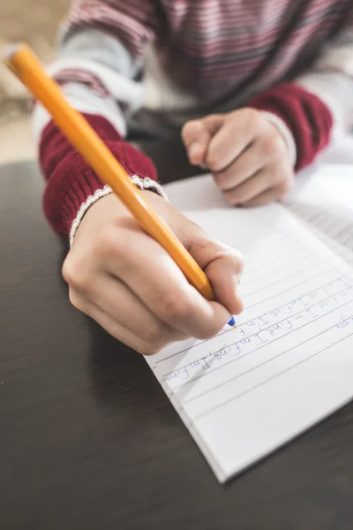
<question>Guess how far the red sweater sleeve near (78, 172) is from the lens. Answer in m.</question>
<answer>0.299m.</answer>
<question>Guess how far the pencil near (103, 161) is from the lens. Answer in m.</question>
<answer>0.205m.</answer>
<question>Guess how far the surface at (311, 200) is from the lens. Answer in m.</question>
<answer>0.389m.</answer>
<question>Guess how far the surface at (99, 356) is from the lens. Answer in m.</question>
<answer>0.262m.</answer>
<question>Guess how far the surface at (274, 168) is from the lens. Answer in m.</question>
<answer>0.376m.</answer>
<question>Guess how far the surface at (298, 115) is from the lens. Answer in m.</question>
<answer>0.410m.</answer>
